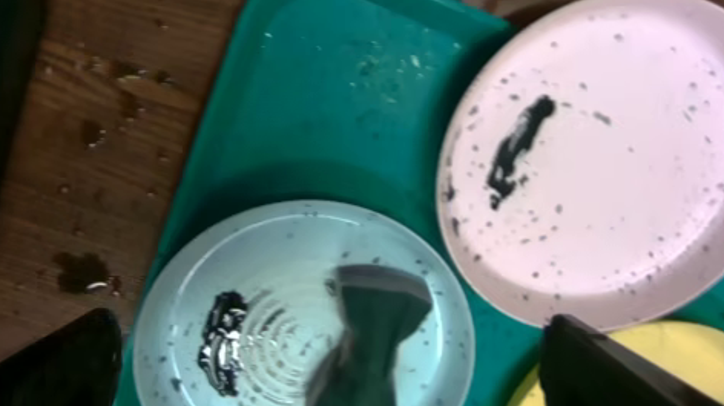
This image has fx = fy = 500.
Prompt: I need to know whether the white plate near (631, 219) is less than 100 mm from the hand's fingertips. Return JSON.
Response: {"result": false}

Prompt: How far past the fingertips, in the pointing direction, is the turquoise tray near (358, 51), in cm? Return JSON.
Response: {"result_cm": 19.0}

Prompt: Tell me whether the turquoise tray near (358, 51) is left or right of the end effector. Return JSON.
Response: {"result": "right"}

